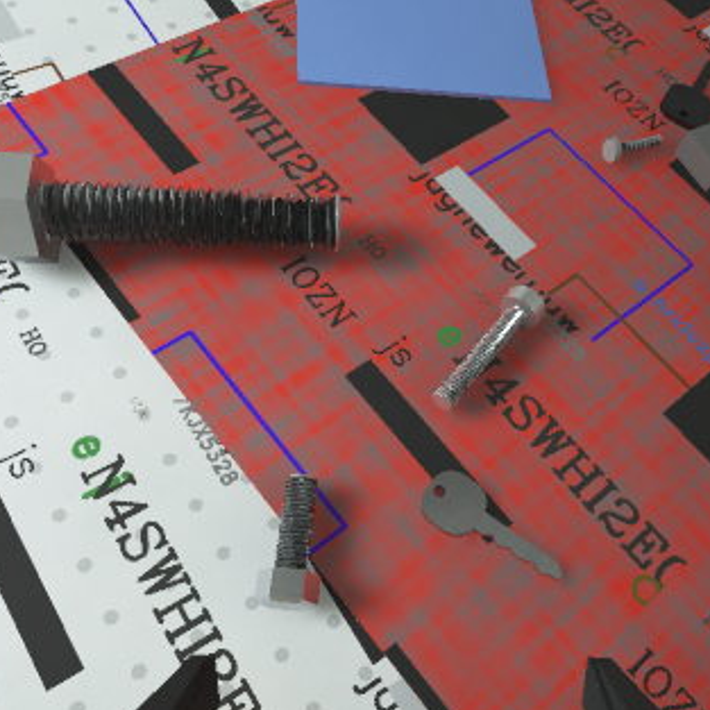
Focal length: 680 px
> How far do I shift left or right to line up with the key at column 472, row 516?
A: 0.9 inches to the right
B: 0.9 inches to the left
A: 0.9 inches to the right
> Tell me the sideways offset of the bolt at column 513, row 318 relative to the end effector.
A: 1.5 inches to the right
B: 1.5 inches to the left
A: 1.5 inches to the right
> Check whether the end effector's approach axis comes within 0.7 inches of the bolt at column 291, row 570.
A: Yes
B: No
B: No
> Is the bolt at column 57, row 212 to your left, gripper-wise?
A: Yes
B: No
A: Yes
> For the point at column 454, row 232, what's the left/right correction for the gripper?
0.8 inches to the right
